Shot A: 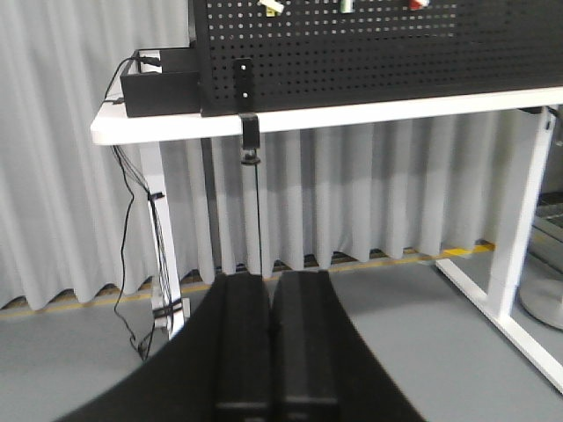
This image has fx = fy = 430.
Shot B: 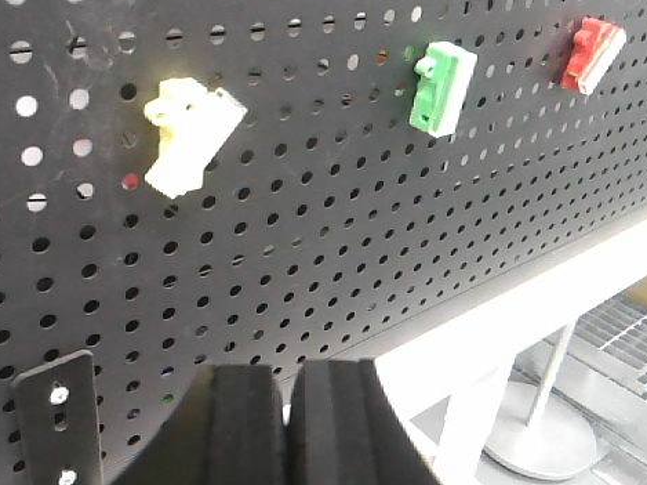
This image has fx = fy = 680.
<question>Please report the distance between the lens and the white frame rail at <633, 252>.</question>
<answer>It's about 1.9 ft away.</answer>
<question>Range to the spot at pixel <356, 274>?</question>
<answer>1.1 ft.</answer>
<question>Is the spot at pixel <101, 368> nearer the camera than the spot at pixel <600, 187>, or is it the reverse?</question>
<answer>Looks like the spot at pixel <101, 368>.</answer>
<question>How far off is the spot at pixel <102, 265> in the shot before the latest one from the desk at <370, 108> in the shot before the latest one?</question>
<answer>roughly 4.1 ft</answer>
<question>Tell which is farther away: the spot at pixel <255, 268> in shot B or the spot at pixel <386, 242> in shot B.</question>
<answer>The spot at pixel <386, 242> in shot B is more distant.</answer>
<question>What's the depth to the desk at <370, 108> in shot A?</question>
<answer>It's 2.6 ft away.</answer>
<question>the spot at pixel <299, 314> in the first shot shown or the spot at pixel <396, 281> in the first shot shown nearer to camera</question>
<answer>The spot at pixel <299, 314> in the first shot shown, it seems.</answer>
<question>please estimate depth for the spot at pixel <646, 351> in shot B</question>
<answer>Estimated at 5.1 ft.</answer>
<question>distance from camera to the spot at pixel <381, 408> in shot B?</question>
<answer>0.3 ft or so.</answer>
